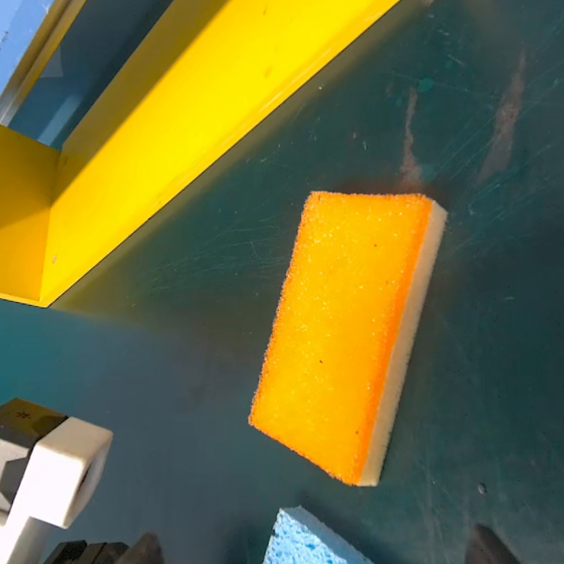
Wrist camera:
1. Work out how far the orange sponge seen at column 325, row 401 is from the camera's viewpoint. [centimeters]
About 20.4 centimeters.
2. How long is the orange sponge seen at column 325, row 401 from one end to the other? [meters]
I'd say 0.115 meters.
